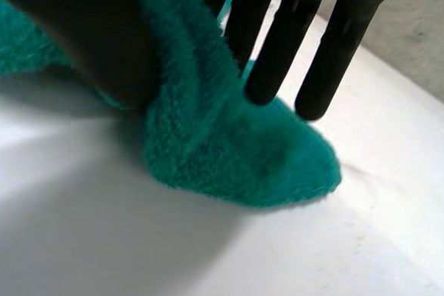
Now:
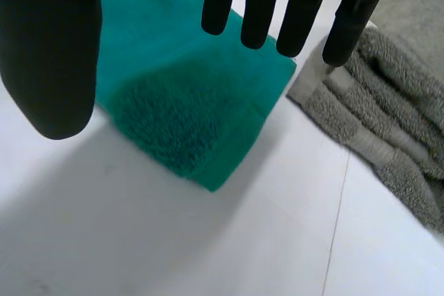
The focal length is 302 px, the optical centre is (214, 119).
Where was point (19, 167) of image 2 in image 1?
out of view
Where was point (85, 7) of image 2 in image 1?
on the gripper
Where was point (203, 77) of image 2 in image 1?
out of view
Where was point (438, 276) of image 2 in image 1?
out of view
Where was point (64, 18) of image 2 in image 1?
on the gripper
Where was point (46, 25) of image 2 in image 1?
on the gripper
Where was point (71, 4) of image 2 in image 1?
on the gripper
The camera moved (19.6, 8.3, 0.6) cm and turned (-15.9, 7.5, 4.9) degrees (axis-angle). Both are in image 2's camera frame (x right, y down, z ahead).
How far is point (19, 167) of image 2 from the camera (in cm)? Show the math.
Same point in image 1: out of view, so can't triangulate
Depth ≈ 13.2 cm
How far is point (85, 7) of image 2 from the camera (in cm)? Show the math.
Same point in image 1: it moves with the camera, so can't triangulate
Depth ≈ 6.3 cm
